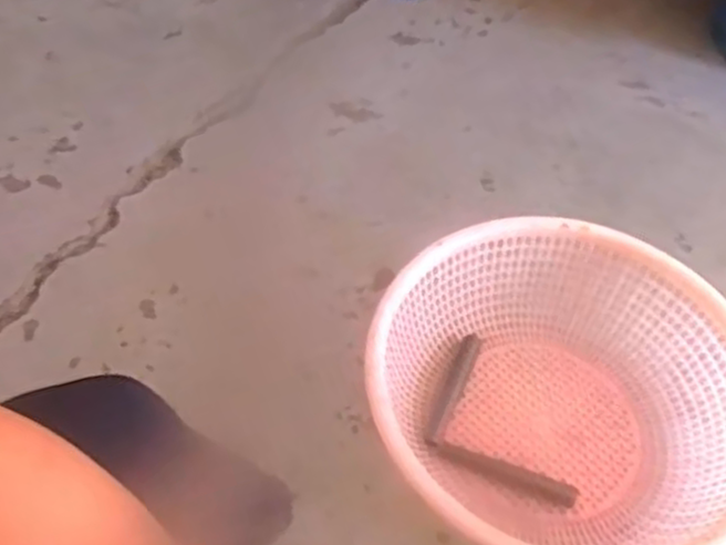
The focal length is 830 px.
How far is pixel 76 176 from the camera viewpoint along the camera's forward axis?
1130 mm

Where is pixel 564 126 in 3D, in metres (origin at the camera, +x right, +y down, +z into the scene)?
(0.302, -0.218, 1.262)

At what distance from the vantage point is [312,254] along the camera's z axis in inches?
43.08

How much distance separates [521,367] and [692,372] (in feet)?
0.610

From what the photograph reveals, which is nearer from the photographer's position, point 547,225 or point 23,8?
point 547,225

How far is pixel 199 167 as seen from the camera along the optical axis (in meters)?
1.169

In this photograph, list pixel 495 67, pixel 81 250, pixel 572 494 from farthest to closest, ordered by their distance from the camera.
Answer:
pixel 495 67 > pixel 81 250 > pixel 572 494

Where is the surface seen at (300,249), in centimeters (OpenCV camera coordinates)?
(-8.4, -3.0, 109.9)

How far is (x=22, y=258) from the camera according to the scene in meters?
1.035

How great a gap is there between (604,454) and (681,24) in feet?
2.552

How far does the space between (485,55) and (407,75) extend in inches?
5.45

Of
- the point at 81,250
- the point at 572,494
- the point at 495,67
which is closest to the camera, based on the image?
the point at 572,494

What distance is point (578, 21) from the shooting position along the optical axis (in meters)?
1.372

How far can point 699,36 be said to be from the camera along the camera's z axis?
4.430 feet

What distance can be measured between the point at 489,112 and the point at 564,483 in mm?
597

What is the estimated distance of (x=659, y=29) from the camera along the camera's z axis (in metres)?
1.368

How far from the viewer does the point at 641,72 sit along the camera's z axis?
4.342 ft

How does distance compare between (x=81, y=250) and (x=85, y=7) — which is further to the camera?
(x=85, y=7)

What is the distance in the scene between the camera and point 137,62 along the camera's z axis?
1.261 meters

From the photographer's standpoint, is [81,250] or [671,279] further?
[81,250]

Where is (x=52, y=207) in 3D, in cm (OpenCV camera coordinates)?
(-41.6, -8.7, 109.0)

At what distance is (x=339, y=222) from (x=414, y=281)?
0.251 metres

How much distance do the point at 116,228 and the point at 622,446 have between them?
2.231ft
